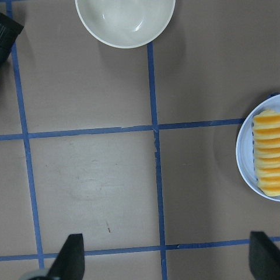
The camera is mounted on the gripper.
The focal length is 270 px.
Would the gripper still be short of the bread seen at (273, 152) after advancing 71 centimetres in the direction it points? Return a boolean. False
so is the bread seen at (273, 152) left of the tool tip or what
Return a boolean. False
